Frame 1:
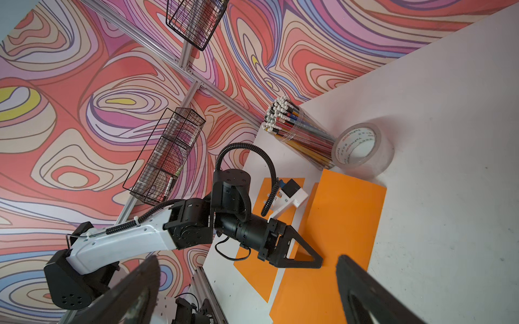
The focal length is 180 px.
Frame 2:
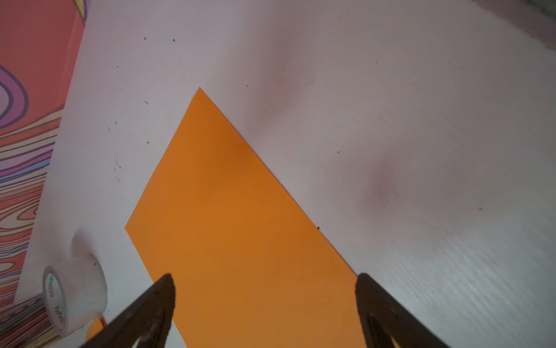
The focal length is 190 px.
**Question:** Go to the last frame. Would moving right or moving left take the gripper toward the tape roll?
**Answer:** left

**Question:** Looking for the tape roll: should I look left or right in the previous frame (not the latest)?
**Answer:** right

